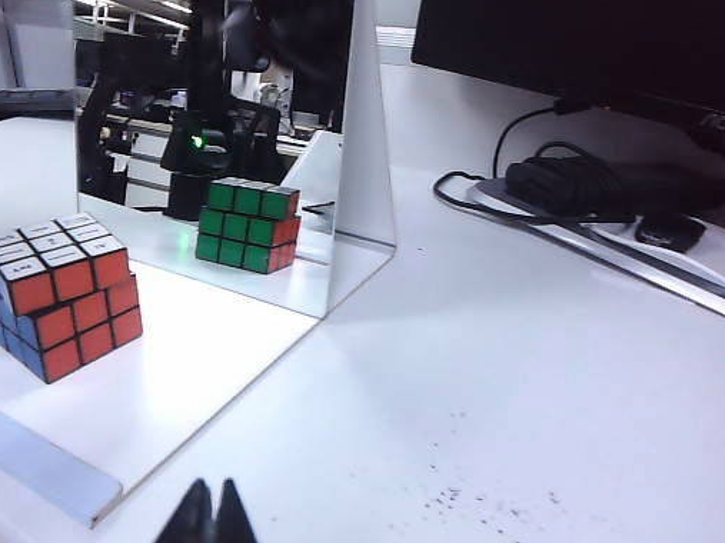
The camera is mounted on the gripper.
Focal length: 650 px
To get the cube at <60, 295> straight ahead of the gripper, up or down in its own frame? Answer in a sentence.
In the gripper's own frame, pointing straight at the cube at <60, 295> requires the gripper to move down.
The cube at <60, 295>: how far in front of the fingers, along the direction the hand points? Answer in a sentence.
The axial distance from the jaws to the cube at <60, 295> is 17.8 centimeters.
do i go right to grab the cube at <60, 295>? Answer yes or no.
No.
